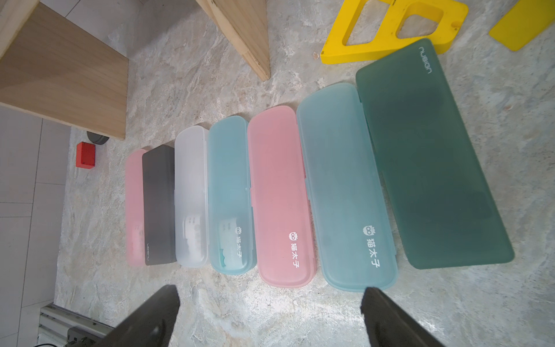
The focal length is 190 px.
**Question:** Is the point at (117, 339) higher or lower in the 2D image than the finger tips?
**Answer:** Lower.

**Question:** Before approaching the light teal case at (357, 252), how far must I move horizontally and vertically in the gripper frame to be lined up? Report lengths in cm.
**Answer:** Right by 9.1 centimetres; down by 6.4 centimetres.

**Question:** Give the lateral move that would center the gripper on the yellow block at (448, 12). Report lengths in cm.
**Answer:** Right by 17.6 centimetres.

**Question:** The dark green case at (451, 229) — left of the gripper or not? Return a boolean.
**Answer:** False

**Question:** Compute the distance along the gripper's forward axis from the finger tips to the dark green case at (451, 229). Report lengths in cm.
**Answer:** Approximately 7.3 centimetres.

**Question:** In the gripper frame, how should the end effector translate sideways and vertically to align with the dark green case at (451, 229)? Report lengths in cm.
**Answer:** Right by 15.8 centimetres; down by 2.1 centimetres.

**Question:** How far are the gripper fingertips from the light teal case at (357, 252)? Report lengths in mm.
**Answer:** Approximately 143 millimetres.

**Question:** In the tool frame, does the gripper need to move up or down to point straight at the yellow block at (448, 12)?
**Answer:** Up.

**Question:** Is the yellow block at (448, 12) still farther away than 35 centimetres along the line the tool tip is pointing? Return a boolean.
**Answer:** False

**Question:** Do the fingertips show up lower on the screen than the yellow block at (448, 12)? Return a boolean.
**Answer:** True.

